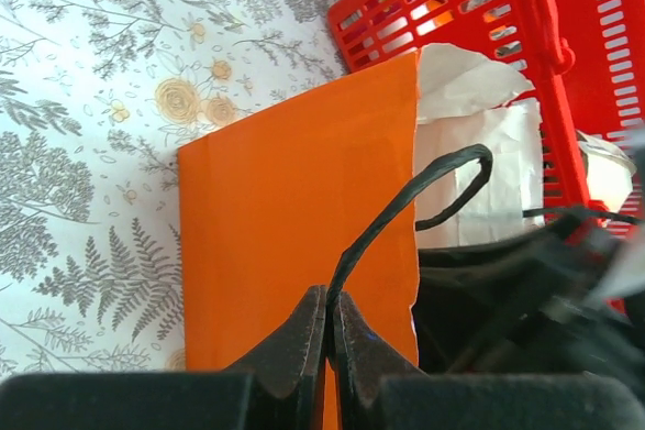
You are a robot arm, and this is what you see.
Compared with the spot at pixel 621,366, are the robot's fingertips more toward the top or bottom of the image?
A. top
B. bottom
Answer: A
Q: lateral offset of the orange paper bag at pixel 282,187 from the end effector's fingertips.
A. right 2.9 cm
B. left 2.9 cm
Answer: B
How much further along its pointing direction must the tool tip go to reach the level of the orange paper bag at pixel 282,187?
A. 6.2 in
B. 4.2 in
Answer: B
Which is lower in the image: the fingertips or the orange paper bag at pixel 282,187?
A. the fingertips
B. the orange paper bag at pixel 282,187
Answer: A
